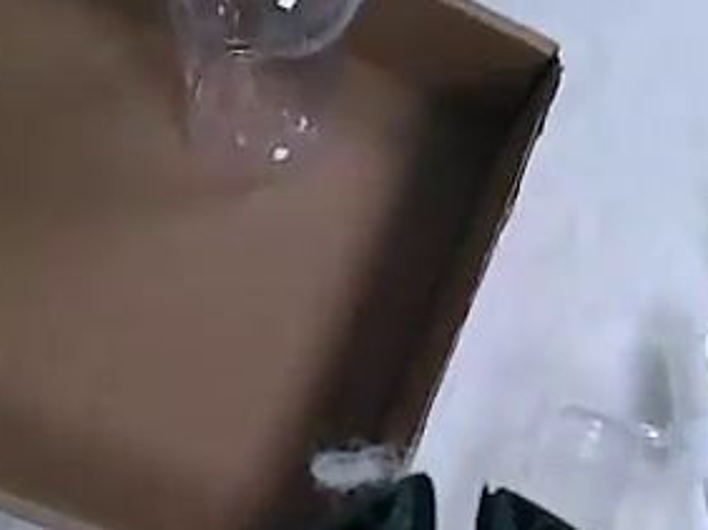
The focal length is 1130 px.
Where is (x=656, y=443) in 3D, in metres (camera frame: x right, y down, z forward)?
(0.088, 0.052, 0.322)

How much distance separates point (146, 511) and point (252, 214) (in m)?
0.086

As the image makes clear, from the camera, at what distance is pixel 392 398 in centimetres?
31.5

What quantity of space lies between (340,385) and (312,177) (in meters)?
0.060

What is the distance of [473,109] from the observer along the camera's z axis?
0.336m

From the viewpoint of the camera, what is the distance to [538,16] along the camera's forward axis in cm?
35.4

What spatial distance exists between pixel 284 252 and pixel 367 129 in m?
0.044

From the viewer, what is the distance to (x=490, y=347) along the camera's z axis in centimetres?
32.5

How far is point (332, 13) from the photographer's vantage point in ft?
0.792

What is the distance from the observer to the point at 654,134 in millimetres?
349

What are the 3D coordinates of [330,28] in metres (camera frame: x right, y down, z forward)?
(-0.004, -0.048, 0.245)

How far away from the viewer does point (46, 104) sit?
0.329 m

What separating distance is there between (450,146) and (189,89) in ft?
0.243

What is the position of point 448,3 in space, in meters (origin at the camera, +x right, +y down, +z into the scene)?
(0.024, -0.066, 0.296)

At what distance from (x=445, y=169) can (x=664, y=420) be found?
98 mm

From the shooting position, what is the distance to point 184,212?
32.5 centimetres

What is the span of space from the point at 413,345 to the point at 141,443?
78 millimetres

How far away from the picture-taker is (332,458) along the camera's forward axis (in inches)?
12.15
